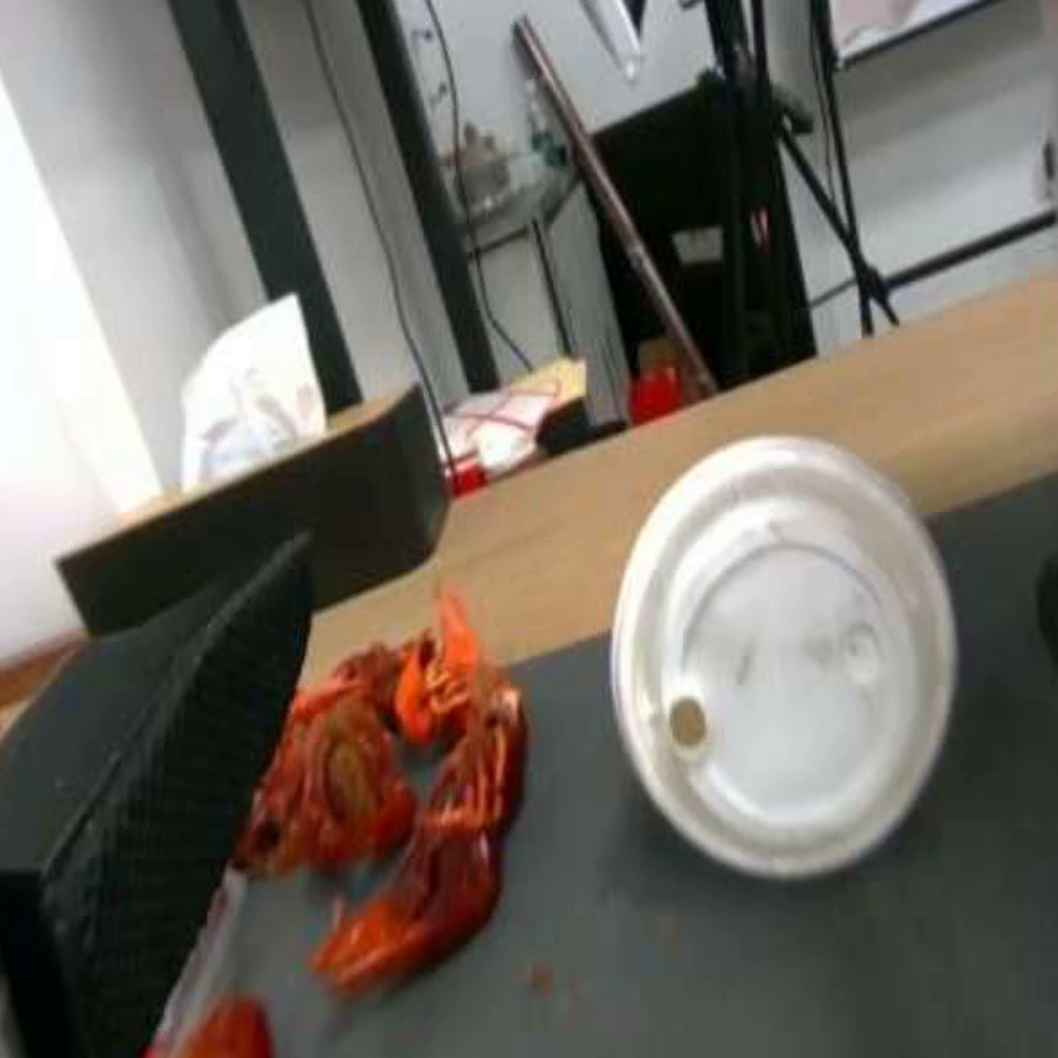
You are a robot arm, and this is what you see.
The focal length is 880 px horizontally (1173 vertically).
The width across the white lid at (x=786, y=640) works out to 89mm.
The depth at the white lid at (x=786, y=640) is 225mm.
